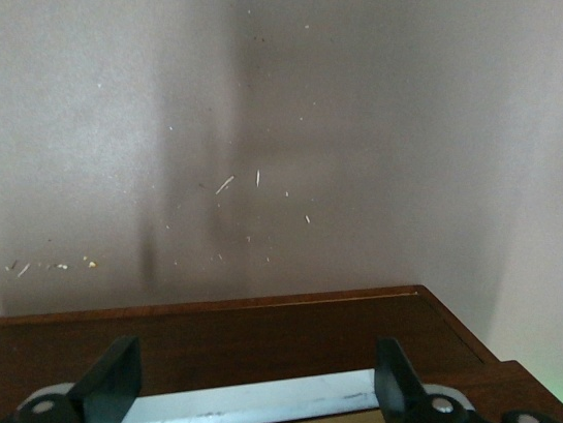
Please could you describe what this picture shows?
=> A close view of a dull grey surface scattered with small crumbs and slivers, with a dark brown wooden object below it and parts of a gripper at the bottom edge.
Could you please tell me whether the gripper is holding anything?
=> It doesn't clearly appear to be gripping anything, though a pale bar that may be part of the gripper itself runs between its dark fingers.
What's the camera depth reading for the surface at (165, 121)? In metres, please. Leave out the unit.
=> 0.250
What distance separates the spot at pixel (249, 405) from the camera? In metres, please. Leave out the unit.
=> 0.176
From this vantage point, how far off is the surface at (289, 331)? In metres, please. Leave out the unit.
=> 0.269
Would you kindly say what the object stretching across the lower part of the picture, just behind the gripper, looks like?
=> It looks like a dark brown wooden panel or piece of furniture with a raised edge.
